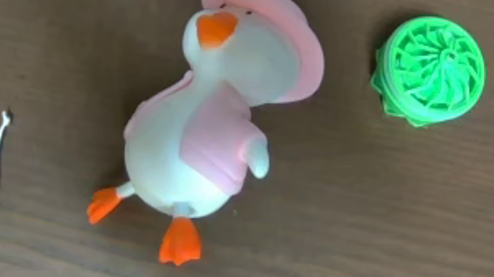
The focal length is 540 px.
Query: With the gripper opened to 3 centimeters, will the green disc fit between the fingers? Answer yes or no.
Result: No.
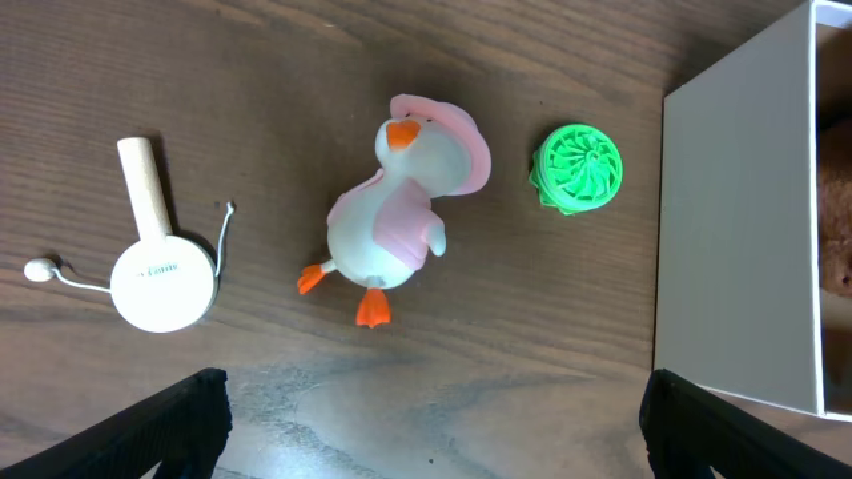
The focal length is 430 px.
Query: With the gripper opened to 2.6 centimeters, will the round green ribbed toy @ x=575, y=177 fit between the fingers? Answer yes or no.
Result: No.
